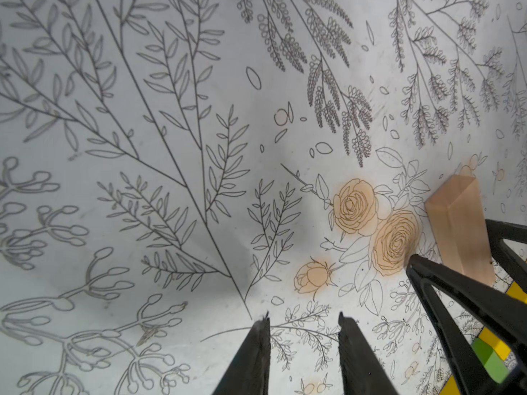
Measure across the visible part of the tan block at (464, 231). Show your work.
Physical span ~ 3.2 cm
Edges: (435, 237), (486, 227)
Span in pixels = sqrt((486 - 435)**2 + (237 - 227)**2) = 52 px
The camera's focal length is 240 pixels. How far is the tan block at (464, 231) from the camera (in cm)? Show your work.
Depth = focal length * physical span / span in pixels = 240 * 3.2 / 52 = 14.8 cm
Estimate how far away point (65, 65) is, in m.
0.068
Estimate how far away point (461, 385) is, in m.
0.115
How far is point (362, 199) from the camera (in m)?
0.124
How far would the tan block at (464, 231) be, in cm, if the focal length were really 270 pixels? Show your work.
Depth = focal length * physical span / span in pixels = 270 * 3.2 / 52 = 16.6 cm
